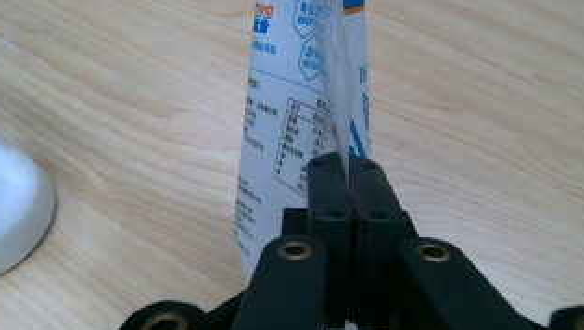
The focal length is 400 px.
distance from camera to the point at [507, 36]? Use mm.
311 mm
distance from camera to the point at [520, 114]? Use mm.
278 mm
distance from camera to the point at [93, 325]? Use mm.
212 mm
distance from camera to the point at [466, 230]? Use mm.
238 mm
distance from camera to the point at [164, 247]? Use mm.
231 mm
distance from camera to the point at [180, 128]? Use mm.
268 mm
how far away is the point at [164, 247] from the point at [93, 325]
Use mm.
52 mm
